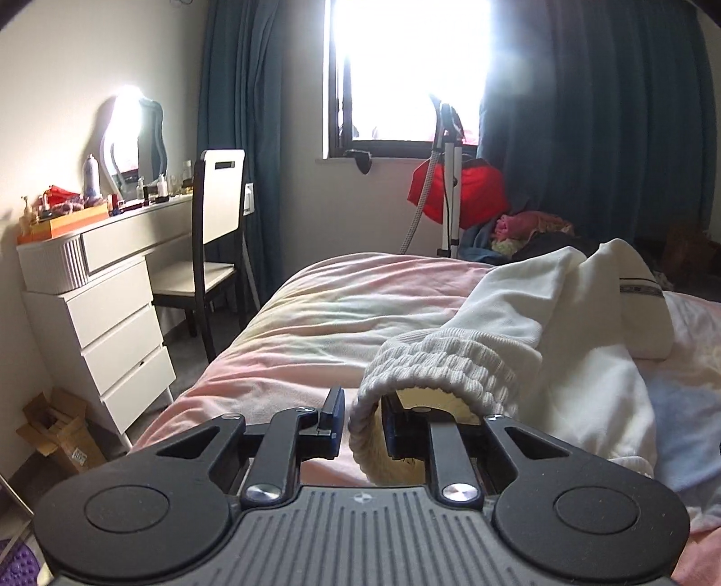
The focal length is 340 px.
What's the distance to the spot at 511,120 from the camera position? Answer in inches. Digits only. 50.9
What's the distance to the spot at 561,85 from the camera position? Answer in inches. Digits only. 45.4
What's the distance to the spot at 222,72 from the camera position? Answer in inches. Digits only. 54.5
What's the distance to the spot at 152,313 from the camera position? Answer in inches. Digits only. 39.8
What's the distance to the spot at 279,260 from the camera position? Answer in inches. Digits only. 74.1
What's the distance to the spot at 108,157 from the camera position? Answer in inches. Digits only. 37.9
